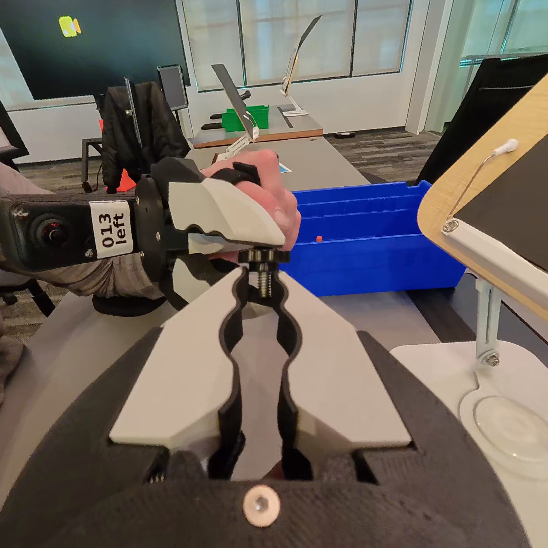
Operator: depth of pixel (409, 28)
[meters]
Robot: 4.477 meters
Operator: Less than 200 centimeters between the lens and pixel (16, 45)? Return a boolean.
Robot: false
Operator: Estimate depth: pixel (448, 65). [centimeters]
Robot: 445.4 centimeters
